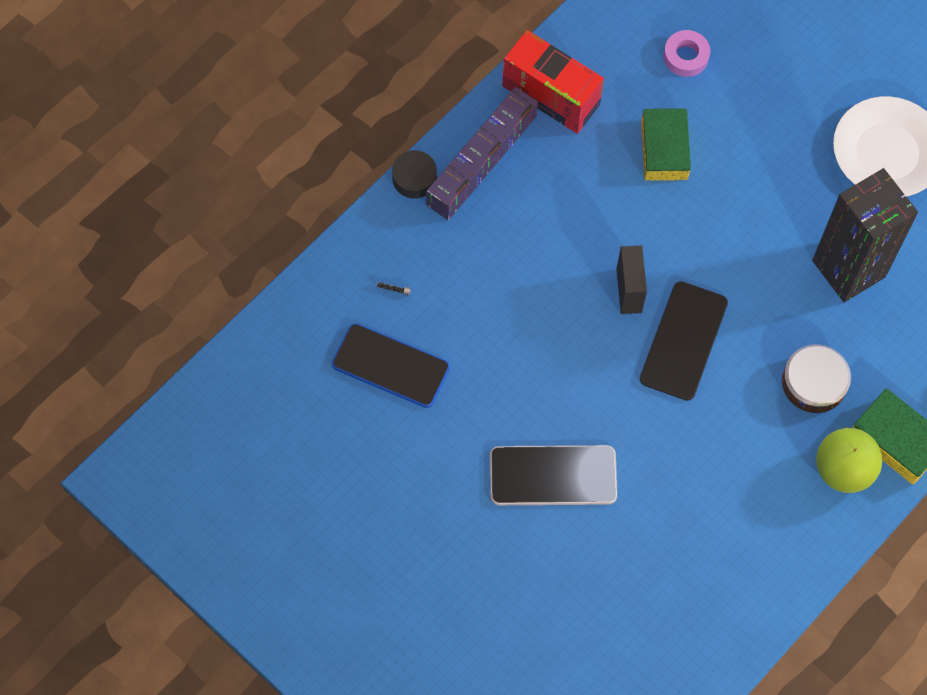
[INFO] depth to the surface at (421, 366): 2.8 meters
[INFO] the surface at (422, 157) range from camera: 2.8 meters
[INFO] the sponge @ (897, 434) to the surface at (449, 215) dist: 0.6 meters
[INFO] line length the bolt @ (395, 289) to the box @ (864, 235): 0.6 meters
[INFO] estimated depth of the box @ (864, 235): 2.6 meters
